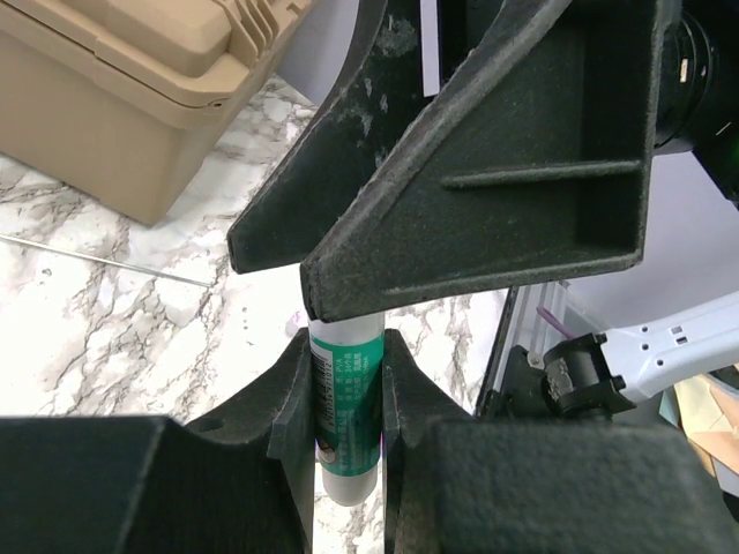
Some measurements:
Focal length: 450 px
1. Which object lies further away from the lens, the spot at pixel x=162, y=68 or the spot at pixel x=546, y=406?
the spot at pixel x=546, y=406
2. The spot at pixel x=141, y=217 is how far from the camera? Roughly is fine.
428 mm
3. Which of the spot at pixel x=622, y=196 and the spot at pixel x=430, y=360 is at the front, depth-wise?
the spot at pixel x=622, y=196
4. Next: the spot at pixel x=361, y=186 or the spot at pixel x=54, y=92, which is closer to the camera?
the spot at pixel x=361, y=186
5. Using depth, how far is the spot at pixel x=162, y=68 from the spot at pixel x=54, y=92? Roughly is fine.
105 mm
